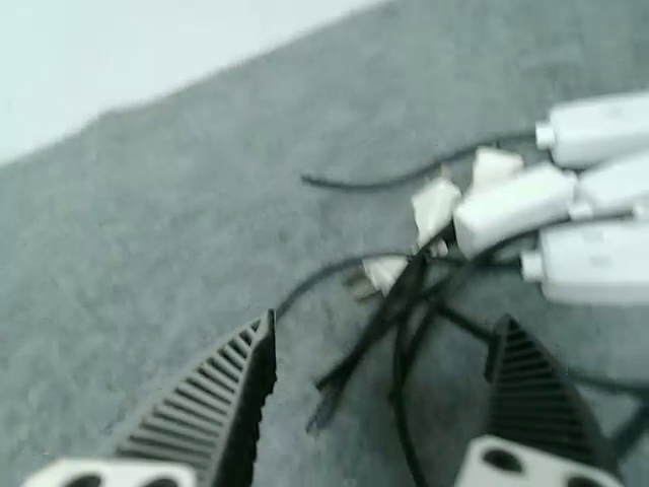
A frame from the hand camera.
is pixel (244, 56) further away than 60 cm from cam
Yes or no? No.
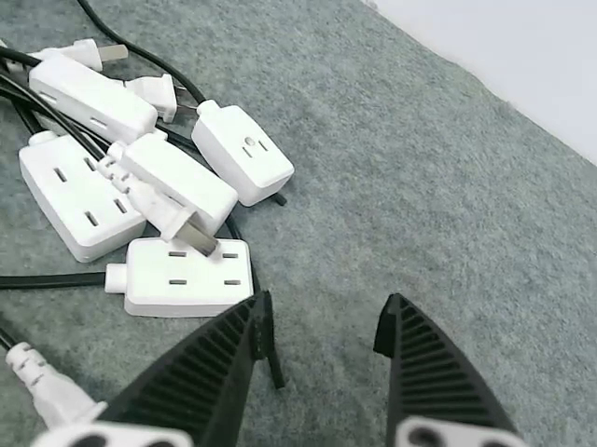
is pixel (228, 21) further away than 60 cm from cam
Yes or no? No.
